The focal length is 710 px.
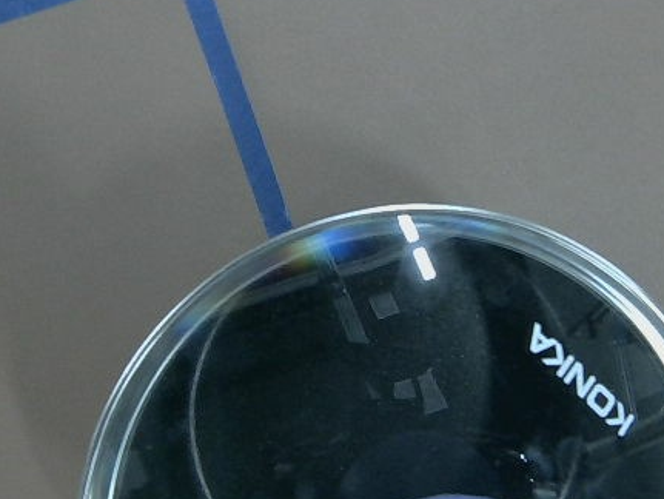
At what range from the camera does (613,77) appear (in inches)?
10.67

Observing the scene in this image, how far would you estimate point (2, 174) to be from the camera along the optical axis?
0.27 meters

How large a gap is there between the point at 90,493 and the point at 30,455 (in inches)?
3.19

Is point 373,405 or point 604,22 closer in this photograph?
point 373,405

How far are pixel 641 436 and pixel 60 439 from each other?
208 millimetres

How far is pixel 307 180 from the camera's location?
274mm

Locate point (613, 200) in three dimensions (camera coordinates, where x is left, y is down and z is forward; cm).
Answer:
(-11.2, -1.9, 27.6)

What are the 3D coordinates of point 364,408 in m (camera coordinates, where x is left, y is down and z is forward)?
(-0.010, 0.050, 0.227)

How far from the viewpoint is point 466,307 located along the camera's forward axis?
22.0 cm

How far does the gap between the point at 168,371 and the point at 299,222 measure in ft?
0.27

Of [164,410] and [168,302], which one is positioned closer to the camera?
[164,410]

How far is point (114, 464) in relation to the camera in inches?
8.53

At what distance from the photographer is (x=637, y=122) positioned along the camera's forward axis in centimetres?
27.3

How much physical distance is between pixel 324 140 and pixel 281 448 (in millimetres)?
113

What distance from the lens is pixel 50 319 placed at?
278 millimetres

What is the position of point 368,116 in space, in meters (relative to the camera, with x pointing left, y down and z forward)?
(-0.014, -0.051, 0.271)

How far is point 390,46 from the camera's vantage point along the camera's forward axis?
0.27m

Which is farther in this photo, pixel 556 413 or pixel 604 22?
pixel 604 22

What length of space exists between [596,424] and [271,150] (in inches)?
5.87

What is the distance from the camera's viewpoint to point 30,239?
10.79 inches

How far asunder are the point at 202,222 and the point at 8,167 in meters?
0.07
